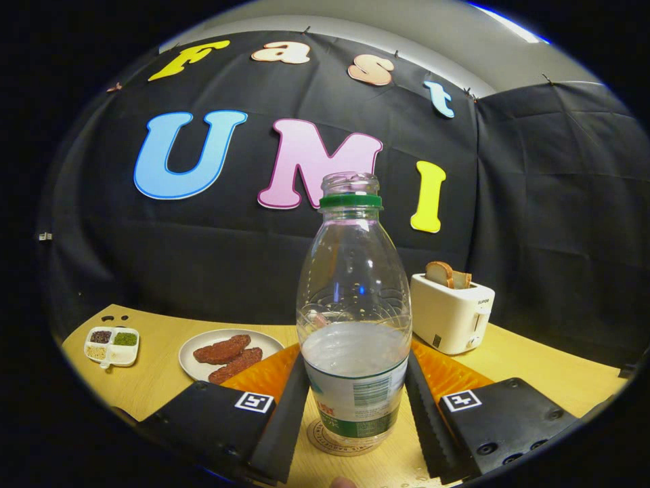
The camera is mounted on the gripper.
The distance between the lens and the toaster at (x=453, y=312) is 361 millimeters.
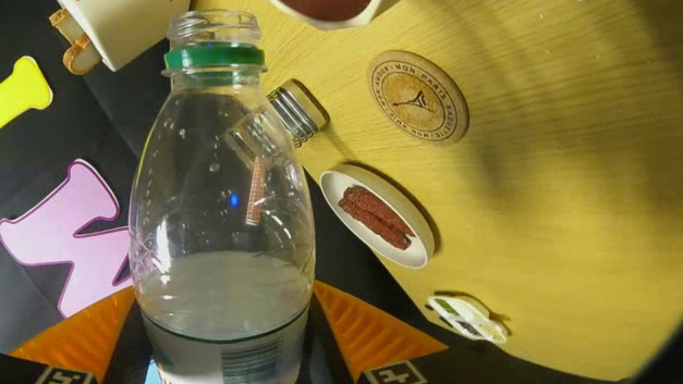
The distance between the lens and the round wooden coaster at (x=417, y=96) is 300 millimeters.
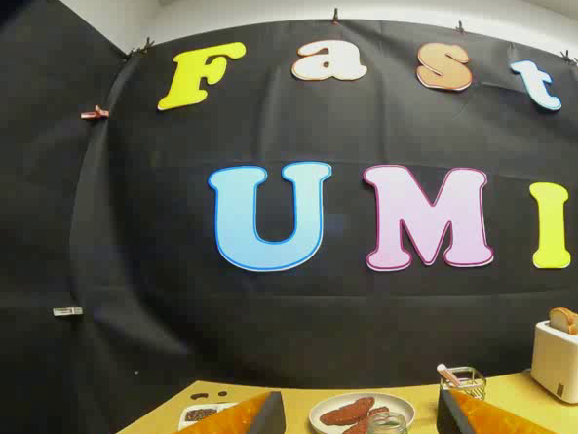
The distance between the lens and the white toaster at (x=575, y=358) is 348 millimeters.
